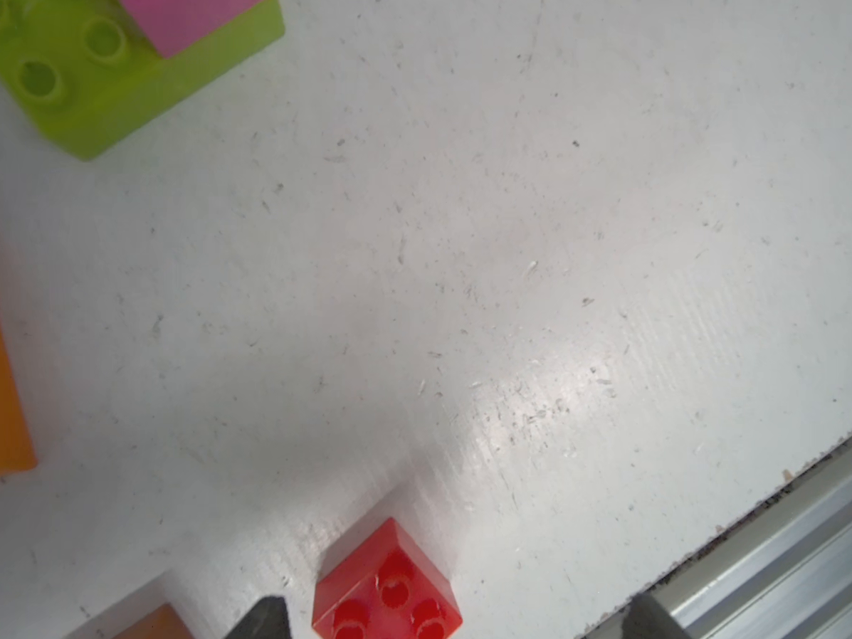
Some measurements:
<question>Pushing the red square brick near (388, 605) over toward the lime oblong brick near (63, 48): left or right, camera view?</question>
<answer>left</answer>
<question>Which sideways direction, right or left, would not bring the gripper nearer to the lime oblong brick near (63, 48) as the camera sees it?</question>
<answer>right</answer>
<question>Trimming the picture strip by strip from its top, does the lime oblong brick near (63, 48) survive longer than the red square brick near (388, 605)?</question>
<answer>no</answer>
